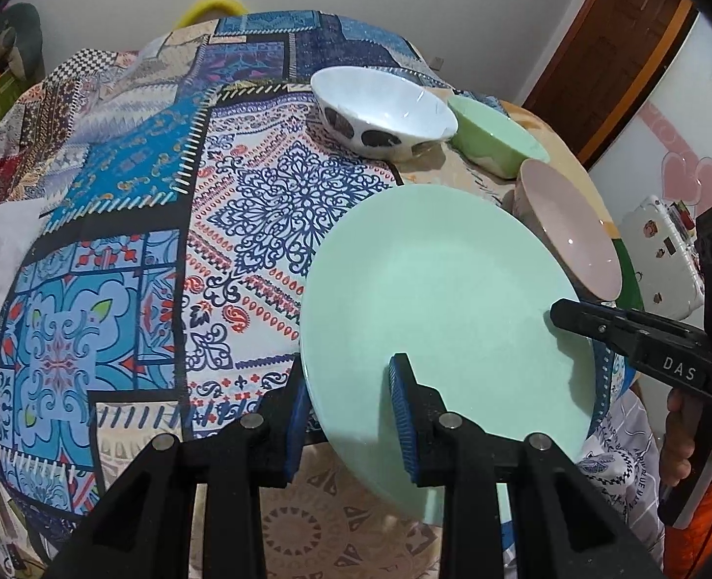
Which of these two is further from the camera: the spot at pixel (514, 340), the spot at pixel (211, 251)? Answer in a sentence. Between the spot at pixel (514, 340) and the spot at pixel (211, 251), the object deeper in the scene is the spot at pixel (211, 251).
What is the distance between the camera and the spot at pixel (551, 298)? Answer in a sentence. From where the picture was taken, the spot at pixel (551, 298) is about 17.1 centimetres away.
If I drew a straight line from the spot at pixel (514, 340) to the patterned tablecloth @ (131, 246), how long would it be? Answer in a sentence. The patterned tablecloth @ (131, 246) lies at a distance from the spot at pixel (514, 340) of about 25.7 centimetres.
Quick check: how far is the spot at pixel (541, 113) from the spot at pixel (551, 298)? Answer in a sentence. A string stretched from the spot at pixel (541, 113) to the spot at pixel (551, 298) would measure 223.7 centimetres.
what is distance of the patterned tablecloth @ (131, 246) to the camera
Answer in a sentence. Seen from the camera, the patterned tablecloth @ (131, 246) lies at a depth of 16.9 centimetres.
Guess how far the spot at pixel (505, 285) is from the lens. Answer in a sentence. The camera's distance to the spot at pixel (505, 285) comes out to 17.3 centimetres.
